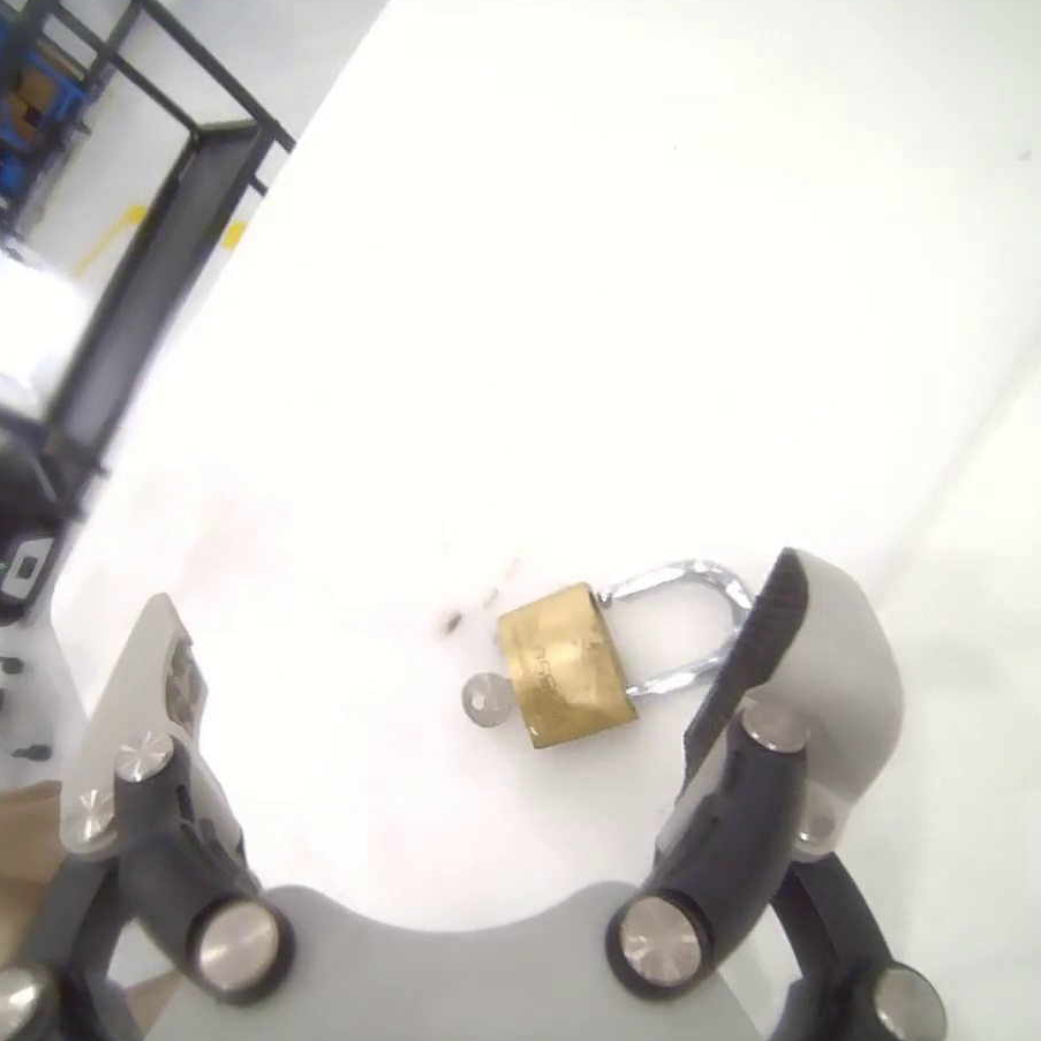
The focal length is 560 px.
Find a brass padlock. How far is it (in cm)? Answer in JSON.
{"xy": [567, 683], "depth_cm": 17.4}
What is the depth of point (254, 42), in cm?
200.1
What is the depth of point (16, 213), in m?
2.760
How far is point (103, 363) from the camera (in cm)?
107.0
